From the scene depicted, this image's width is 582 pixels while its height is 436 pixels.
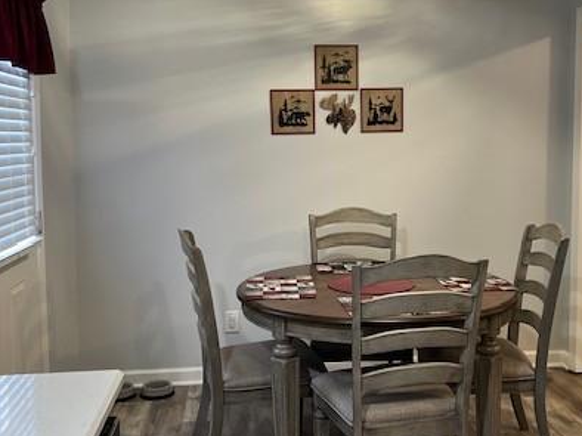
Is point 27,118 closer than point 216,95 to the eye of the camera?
Yes

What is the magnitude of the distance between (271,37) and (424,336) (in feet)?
6.96

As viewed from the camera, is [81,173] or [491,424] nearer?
[491,424]

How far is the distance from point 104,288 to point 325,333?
1.81 m

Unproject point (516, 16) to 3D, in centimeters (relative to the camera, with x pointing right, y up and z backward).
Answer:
(134, 120, -379)

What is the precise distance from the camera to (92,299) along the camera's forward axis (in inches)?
151

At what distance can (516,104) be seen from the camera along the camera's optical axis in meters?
3.85

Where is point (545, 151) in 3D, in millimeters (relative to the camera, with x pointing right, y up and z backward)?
(1550, 403, -3893)

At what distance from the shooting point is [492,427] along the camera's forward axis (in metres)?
2.59

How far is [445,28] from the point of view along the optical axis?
3769 mm

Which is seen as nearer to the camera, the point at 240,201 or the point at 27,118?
the point at 27,118

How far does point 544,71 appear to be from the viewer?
12.6 ft

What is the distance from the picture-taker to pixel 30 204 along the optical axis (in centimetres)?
305

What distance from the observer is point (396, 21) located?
374 cm

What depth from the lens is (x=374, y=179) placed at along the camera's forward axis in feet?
12.6

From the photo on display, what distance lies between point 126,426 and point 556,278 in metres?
2.17

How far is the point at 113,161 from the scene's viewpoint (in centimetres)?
374

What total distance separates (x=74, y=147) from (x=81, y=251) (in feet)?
1.92

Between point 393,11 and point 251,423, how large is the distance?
2387 mm

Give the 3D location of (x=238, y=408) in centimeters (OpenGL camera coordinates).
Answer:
(-27, -101, -359)

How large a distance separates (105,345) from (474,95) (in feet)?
8.46
